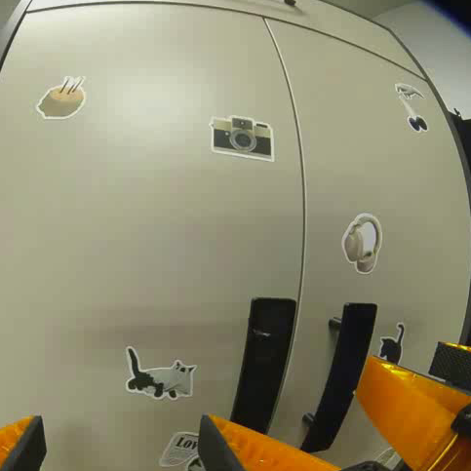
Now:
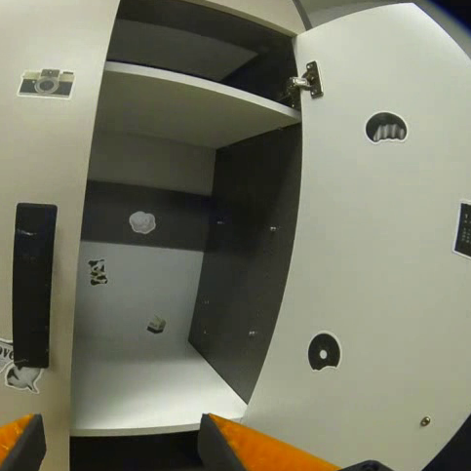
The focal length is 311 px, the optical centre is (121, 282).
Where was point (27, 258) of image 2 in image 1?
[263, 359]
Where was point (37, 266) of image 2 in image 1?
[272, 367]
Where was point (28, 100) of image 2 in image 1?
[227, 158]
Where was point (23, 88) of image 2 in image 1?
[217, 141]
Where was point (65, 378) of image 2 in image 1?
hidden
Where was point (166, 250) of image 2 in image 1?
hidden
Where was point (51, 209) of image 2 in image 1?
[289, 305]
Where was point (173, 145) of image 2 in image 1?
hidden
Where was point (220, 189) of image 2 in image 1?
hidden
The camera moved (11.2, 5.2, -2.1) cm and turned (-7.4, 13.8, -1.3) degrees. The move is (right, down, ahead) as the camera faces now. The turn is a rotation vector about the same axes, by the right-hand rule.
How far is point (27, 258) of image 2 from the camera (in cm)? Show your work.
Same point in image 1: (263, 359)
Lens distortion: too large to triangulate
Estimated depth ≈ 22.1 cm
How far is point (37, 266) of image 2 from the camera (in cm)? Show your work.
Same point in image 1: (272, 367)
Lens distortion: too large to triangulate
Estimated depth ≈ 22.3 cm
